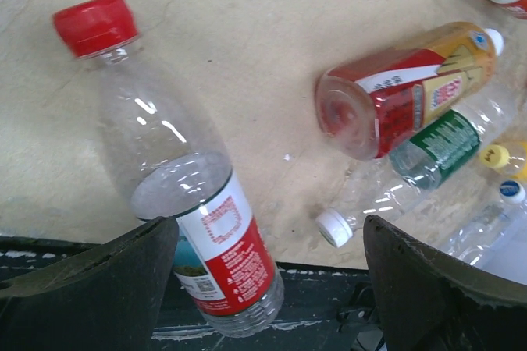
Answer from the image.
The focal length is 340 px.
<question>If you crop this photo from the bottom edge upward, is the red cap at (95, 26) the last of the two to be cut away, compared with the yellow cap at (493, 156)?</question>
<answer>Yes.</answer>
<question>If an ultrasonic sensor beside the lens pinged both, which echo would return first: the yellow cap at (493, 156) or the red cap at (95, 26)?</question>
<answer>The red cap.</answer>
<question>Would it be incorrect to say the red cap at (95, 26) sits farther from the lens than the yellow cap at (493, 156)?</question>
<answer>Yes.</answer>
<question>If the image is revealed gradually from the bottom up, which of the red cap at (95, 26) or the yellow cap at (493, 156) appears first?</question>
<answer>The yellow cap.</answer>
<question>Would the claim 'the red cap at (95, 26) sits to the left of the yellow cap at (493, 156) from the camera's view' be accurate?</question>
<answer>Yes.</answer>
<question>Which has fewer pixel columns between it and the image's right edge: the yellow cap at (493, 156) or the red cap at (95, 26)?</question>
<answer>The yellow cap.</answer>
